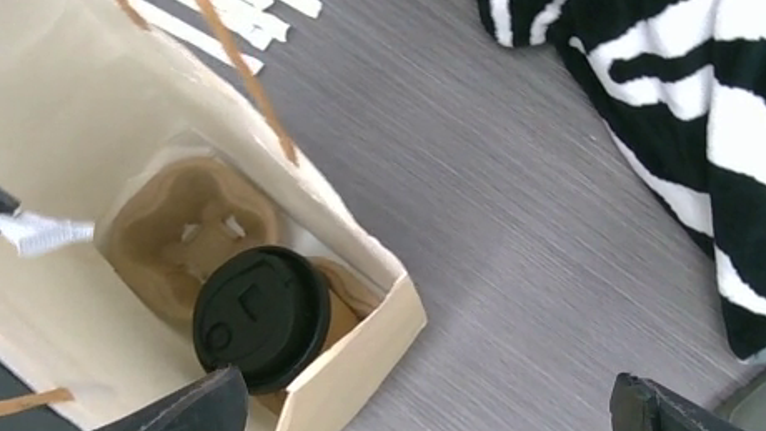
Distance between end-effector fingertips and the bag near (37,84)? 28.3 centimetres
